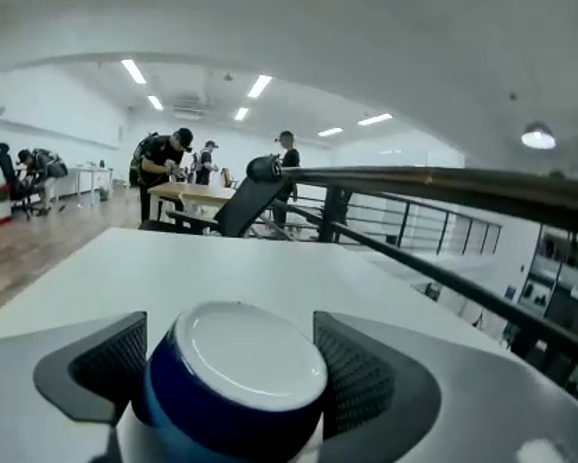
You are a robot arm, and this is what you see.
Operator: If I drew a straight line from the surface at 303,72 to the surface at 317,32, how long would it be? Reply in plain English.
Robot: A straight line from the surface at 303,72 to the surface at 317,32 would be 21.9 inches long.
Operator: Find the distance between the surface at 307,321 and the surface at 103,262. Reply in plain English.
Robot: Between the surface at 307,321 and the surface at 103,262, the distance is 12.1 inches.
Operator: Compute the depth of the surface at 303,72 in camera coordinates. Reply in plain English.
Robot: From the lens, the surface at 303,72 is about 82.0 inches away.
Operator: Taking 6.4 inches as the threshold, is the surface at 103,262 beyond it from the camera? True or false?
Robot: true
